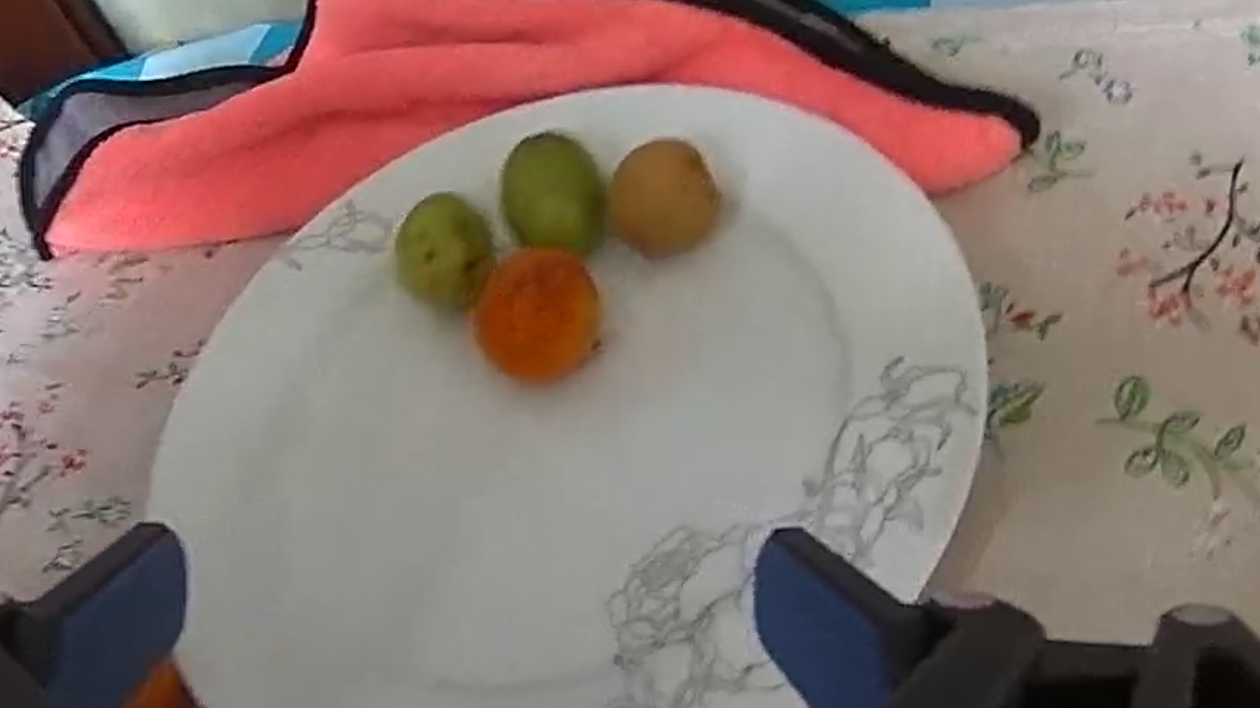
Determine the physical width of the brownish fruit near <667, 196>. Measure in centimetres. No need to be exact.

3 centimeters.

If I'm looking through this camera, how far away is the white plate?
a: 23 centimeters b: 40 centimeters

a

